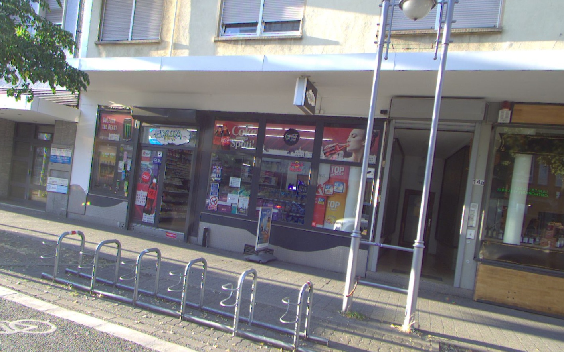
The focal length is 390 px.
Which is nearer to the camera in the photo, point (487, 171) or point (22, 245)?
point (22, 245)

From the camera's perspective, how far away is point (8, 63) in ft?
23.1

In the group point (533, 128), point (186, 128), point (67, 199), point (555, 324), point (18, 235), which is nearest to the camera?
point (555, 324)

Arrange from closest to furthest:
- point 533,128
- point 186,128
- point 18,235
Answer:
1. point 533,128
2. point 18,235
3. point 186,128

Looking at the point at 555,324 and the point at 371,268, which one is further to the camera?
the point at 371,268

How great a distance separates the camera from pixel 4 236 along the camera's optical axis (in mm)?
7436

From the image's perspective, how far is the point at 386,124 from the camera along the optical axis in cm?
838

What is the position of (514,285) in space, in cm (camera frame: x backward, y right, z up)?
(-736, 421, -193)

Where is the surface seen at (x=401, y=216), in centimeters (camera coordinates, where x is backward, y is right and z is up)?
(-1350, 399, -134)

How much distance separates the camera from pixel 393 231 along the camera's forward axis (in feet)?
44.1

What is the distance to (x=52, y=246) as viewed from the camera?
7284 mm

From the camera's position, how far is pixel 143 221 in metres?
10.3

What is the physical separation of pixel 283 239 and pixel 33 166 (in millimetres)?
9717

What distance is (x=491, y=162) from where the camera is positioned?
7.63 metres

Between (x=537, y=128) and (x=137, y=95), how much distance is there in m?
9.21

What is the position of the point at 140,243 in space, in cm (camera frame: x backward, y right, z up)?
(-882, -327, -150)

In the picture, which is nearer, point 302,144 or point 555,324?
point 555,324

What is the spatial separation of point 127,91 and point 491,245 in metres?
9.39

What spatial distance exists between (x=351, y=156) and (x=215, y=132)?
133 inches

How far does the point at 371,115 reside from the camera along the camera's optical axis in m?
5.67

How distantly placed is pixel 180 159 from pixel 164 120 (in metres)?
5.81

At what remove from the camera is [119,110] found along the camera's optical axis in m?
10.9

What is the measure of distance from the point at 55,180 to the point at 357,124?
29.3 feet
